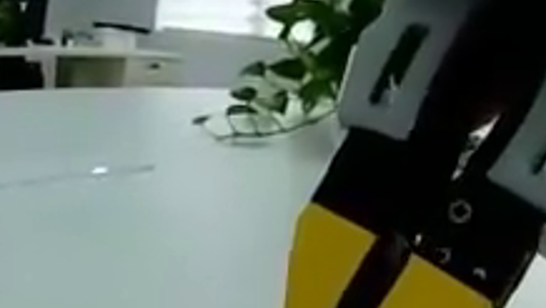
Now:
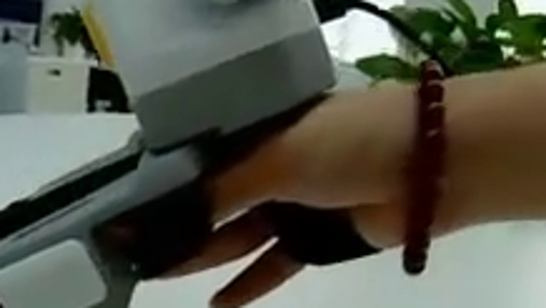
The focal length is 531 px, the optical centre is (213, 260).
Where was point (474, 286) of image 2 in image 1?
hidden
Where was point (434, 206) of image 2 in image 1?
moved
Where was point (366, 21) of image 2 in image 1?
out of view
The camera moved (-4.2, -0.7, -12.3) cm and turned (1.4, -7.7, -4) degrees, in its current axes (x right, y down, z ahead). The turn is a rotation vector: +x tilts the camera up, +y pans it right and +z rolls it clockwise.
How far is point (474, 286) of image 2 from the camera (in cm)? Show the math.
In image 1: hidden, so can't triangulate
Estimated depth ≈ 48.1 cm
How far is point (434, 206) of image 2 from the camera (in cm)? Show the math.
In image 1: it moved, so can't triangulate
Estimated depth ≈ 14.8 cm
